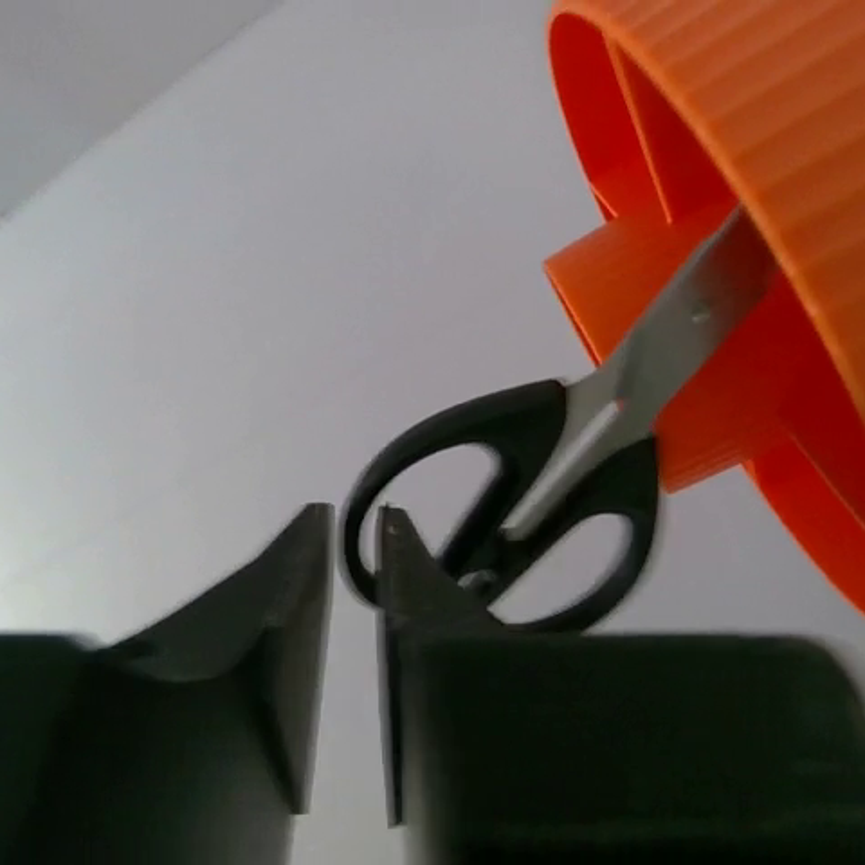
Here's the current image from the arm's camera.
Prompt: Relative to my gripper, is the black-handled steel scissors seen at (588, 429) on the left or the right?
Response: Right.

Prompt: The black-handled steel scissors seen at (588, 429): how far in front of the fingers, along the direction the hand points (centimetres)?
Response: 1.0 centimeters.

